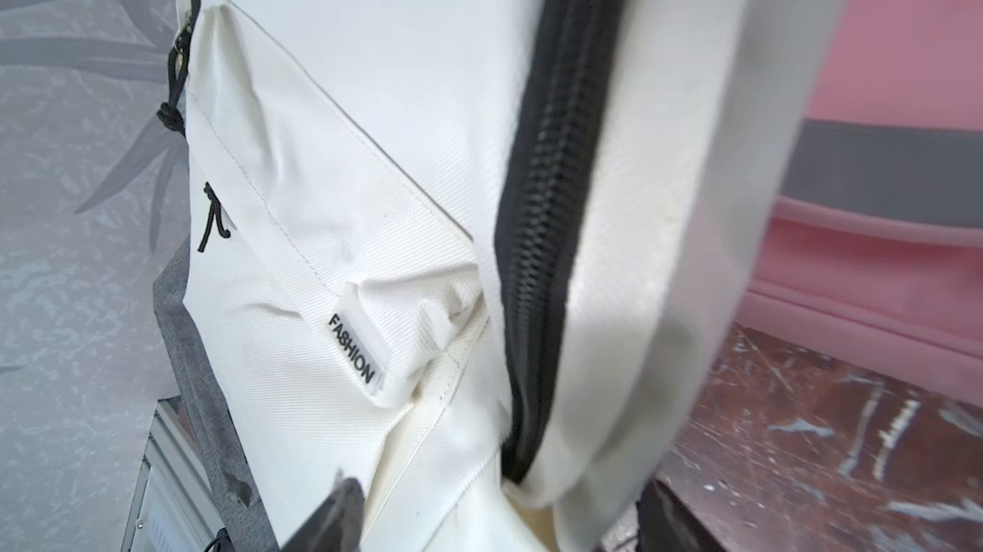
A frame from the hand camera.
Annotating this image, I draw a line starting at the small label at (356, 356) and ending at the gripper. Does it head right or left?
right
From the camera's view, which side of the small label at (356, 356), right or left, is farther from the gripper?
left
